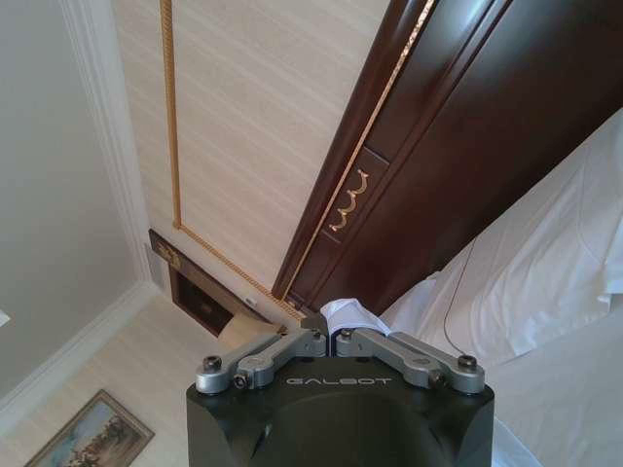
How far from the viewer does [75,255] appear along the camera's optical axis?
8.765 feet

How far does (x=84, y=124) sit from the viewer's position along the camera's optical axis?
80.27 inches

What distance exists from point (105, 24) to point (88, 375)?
2.881 meters

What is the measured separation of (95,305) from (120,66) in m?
2.352

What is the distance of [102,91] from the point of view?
1.912 meters

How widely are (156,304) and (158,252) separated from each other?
3.149 feet

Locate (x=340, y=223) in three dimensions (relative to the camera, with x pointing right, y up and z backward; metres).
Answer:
(0.128, 0.049, -1.483)

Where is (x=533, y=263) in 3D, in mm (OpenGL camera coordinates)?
(382, -46, -638)

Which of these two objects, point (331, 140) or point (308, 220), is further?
point (308, 220)

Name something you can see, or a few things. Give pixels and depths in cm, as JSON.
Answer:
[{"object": "headboard", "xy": [467, 146], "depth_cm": 100.3}]

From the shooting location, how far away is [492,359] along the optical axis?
0.746 metres

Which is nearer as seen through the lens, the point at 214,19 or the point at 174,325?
the point at 214,19

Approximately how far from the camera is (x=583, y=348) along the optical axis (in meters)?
0.548

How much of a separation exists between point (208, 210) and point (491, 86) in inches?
62.81

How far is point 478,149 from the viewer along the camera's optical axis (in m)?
0.991

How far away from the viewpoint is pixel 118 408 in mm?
3186

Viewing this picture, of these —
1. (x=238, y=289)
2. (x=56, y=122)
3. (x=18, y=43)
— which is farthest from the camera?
(x=238, y=289)

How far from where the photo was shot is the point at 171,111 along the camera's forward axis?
170.0cm
